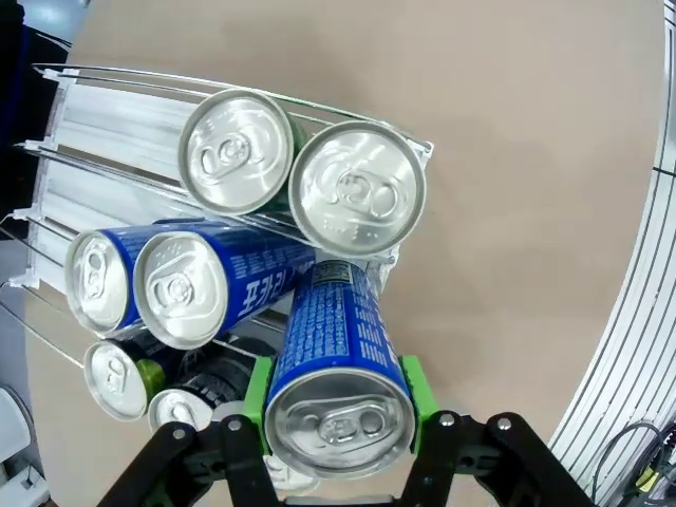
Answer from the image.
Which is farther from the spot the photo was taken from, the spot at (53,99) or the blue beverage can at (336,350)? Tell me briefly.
The farther one is the spot at (53,99).
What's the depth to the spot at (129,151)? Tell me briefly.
Estimated at 0.295 meters.
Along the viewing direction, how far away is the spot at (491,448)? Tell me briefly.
I'd say 0.093 meters.
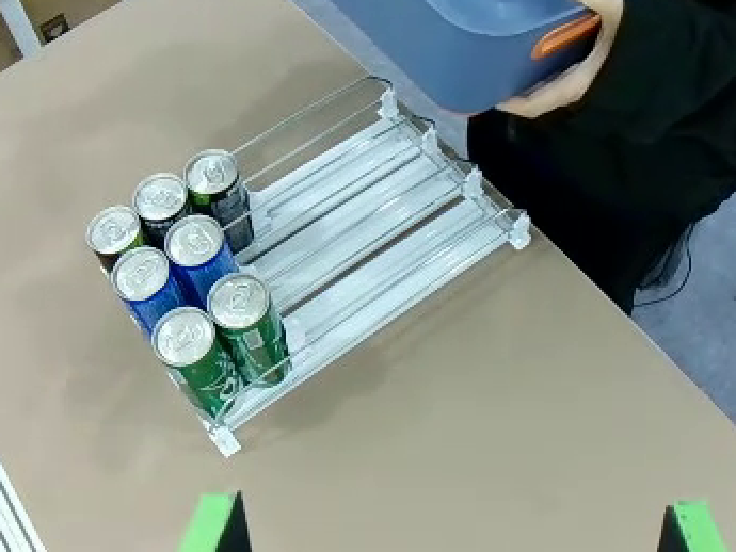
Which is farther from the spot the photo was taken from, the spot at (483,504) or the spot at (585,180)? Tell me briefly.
The farther one is the spot at (585,180).
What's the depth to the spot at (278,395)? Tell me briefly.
Estimated at 0.720 meters.
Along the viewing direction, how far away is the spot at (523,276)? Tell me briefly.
I'd say 0.768 meters.
